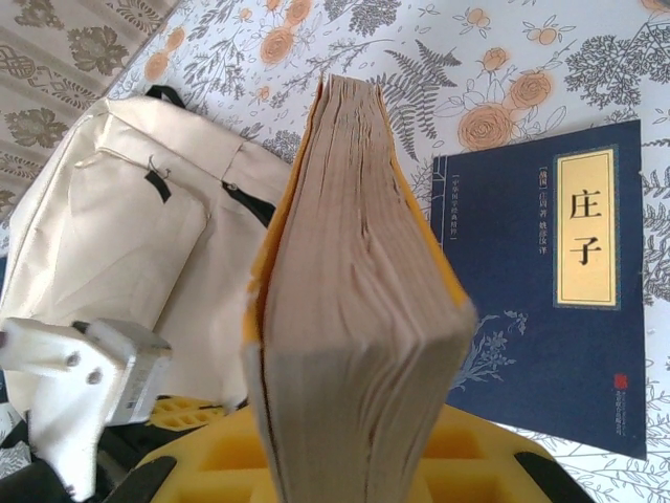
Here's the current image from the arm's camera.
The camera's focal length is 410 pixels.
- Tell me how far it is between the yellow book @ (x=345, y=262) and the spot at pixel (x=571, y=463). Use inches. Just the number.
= 10.7
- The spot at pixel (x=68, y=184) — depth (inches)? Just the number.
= 17.2
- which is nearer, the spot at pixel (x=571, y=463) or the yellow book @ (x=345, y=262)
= yellow book @ (x=345, y=262)
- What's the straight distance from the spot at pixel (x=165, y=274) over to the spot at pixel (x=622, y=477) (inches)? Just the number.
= 14.5
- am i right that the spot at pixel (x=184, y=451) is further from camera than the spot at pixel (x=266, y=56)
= No
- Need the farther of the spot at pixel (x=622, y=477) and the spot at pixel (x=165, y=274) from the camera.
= spot at pixel (x=165, y=274)
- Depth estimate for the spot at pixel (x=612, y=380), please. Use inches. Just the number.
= 8.8
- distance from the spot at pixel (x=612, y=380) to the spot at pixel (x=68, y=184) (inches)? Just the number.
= 20.2
